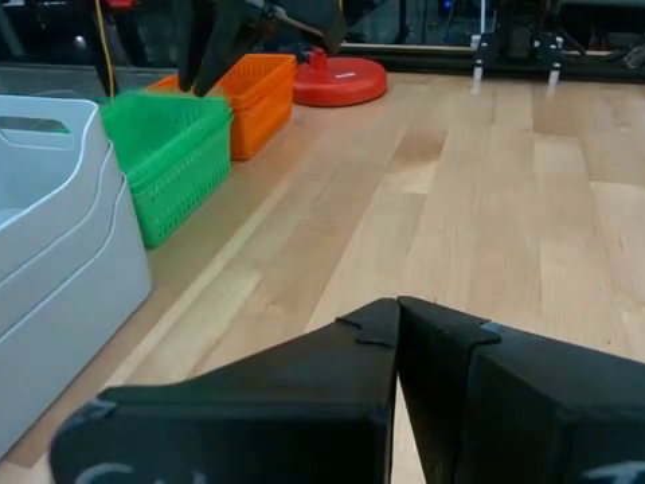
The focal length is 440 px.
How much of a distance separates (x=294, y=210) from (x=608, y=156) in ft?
1.078

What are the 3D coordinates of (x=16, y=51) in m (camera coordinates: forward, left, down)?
(3.383, 2.250, -1.406)

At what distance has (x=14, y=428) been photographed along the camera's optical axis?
0.224m

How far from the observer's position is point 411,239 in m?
0.339

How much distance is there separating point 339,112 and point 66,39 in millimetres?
3454

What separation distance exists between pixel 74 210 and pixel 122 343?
0.091 m

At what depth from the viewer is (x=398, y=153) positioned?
0.462m

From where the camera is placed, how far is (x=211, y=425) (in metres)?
0.035

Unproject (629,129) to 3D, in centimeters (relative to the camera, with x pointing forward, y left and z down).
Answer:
(47.3, -35.4, -13.0)

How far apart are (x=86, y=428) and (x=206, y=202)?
1.270 feet

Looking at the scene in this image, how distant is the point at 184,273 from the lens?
12.98 inches

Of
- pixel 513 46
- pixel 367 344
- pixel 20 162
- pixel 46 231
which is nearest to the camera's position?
pixel 367 344

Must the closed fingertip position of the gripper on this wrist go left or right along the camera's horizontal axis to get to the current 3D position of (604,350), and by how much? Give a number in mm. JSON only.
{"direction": "right", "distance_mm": 145}

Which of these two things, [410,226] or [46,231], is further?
[410,226]

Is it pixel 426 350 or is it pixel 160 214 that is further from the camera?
pixel 160 214

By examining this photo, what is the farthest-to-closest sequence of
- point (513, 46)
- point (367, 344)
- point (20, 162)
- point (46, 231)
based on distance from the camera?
point (513, 46) → point (20, 162) → point (46, 231) → point (367, 344)

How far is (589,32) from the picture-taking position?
31.80 inches

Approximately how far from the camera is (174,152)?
34.1 cm

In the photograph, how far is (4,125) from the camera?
0.295m

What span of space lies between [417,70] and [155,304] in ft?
1.852

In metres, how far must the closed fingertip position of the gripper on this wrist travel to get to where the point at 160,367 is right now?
0.199

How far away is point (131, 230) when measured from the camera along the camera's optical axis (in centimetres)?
27.8

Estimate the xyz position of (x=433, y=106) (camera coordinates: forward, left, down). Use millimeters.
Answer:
(564, -147, -178)

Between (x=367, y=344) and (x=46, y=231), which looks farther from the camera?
(x=46, y=231)

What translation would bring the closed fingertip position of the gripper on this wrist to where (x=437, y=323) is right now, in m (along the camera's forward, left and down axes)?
(-0.034, -0.001, -0.006)

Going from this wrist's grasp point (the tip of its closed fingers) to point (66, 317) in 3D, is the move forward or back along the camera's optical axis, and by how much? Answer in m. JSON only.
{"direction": "forward", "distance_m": 0.133}

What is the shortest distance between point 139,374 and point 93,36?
2.498 m
